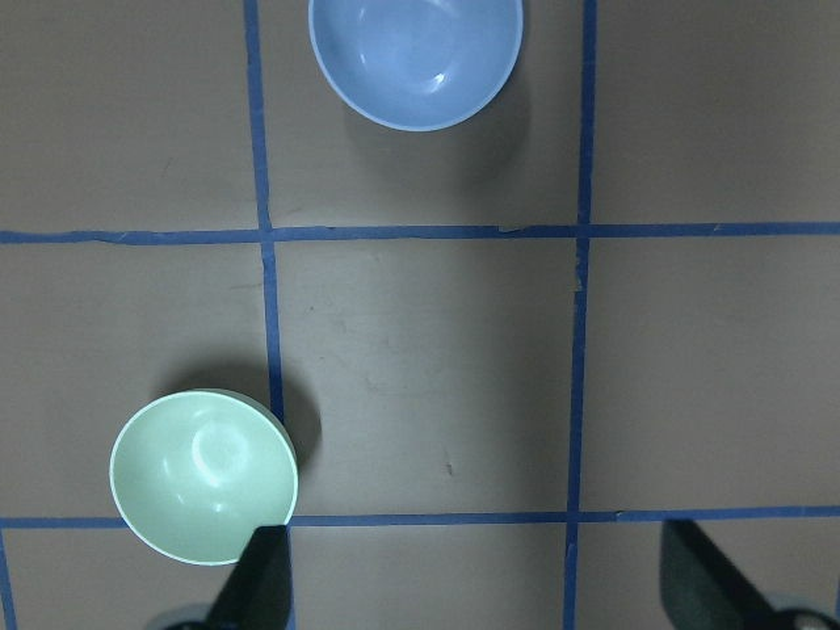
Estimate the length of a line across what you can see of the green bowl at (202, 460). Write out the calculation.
Real span: about 13.7 cm
Edge pixels: (131, 527), (276, 420)
Span in the image = sqrt((276 - 131)^2 + (527 - 420)^2) = 180 px
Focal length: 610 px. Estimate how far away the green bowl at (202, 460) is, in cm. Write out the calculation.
Depth = focal length * real span / span in the image = 610 * 13.7 / 180 = 46.4 cm
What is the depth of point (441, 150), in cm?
45.3
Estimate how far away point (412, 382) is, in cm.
48.7
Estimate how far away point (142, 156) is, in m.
0.45
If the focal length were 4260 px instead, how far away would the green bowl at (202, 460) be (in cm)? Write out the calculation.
Depth = focal length * real span / span in the image = 4260 * 13.7 / 180 = 324.2 cm
